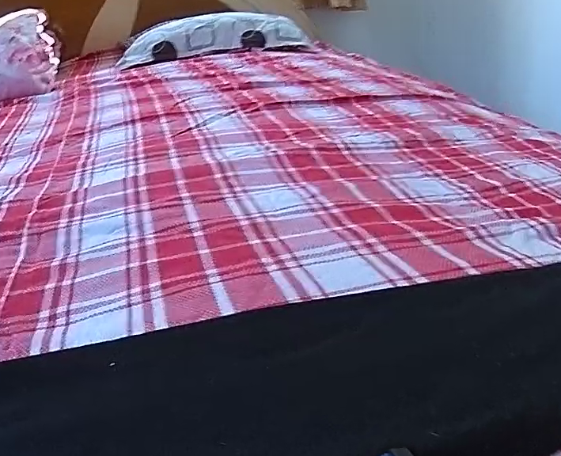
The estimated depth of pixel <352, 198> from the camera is 0.452 metres.
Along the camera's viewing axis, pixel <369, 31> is 1.894 metres out.
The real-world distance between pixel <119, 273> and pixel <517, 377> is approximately 0.273 metres.
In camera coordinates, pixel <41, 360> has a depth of 0.252 metres.
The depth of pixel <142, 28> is 1.563 metres.
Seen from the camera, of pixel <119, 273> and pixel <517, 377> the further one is pixel <119, 273>.
